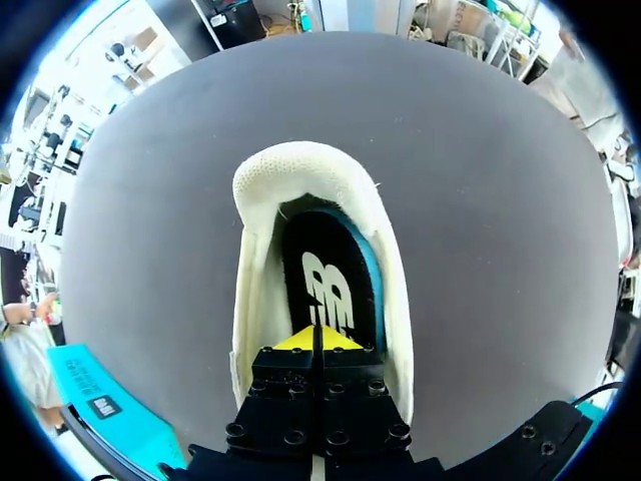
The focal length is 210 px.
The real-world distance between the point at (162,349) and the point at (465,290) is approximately 0.327 metres.
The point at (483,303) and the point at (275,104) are 0.296 metres apart.
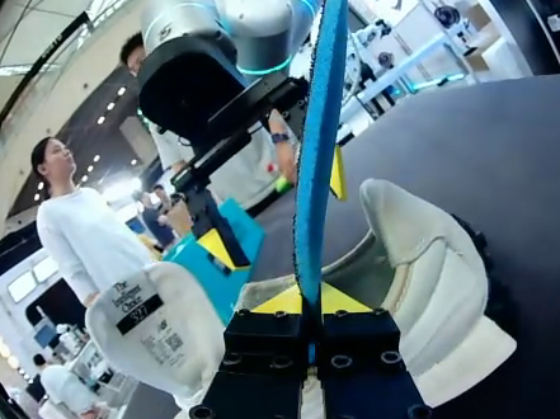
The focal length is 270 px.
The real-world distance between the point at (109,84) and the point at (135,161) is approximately 2.039 metres.
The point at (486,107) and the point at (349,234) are 0.316 metres apart.
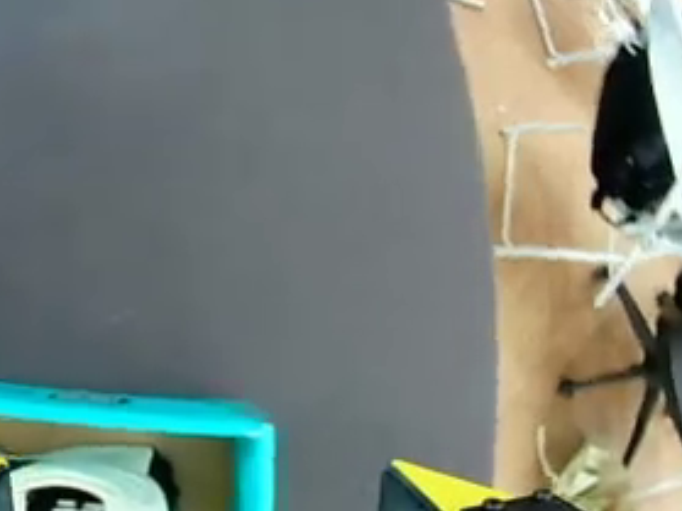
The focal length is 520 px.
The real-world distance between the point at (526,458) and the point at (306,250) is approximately 1.154 metres.
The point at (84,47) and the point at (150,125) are 0.110 metres apart.
